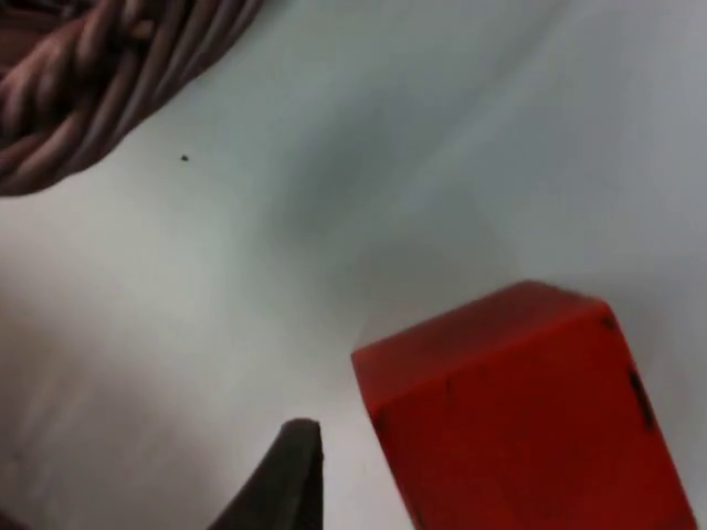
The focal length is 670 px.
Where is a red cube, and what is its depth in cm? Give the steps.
Position in the image: (519, 420)
Endpoints: (398, 487), (644, 391)
Size in pixels = √((644 - 398)² + (487 - 391)²) = 264 px
Actual size ≈ 5.0 cm
Distance = focal length × actual size / size in pixels = 670 × 5.0 / 264 = 12.7 cm
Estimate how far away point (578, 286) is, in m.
0.177
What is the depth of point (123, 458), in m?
0.173
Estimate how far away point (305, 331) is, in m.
0.173
